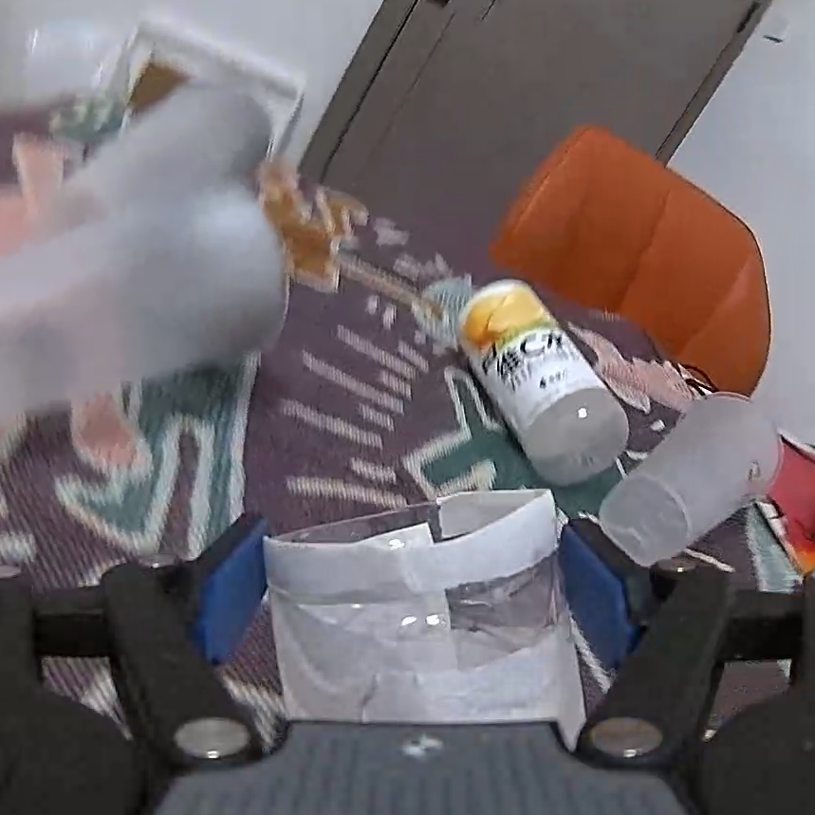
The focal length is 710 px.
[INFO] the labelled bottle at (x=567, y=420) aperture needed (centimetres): 5.9
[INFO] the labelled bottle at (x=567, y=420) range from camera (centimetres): 38.7
